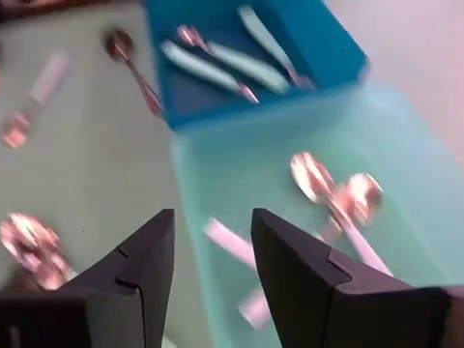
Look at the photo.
**Question:** How far sideways must you move the gripper to be aligned with the teal bin at (x=424, y=202)?
**Answer:** right: 186 mm

**Question:** Distance the end effector must still advance to draw level with the teal bin at (x=424, y=202)?
**Answer:** 142 mm

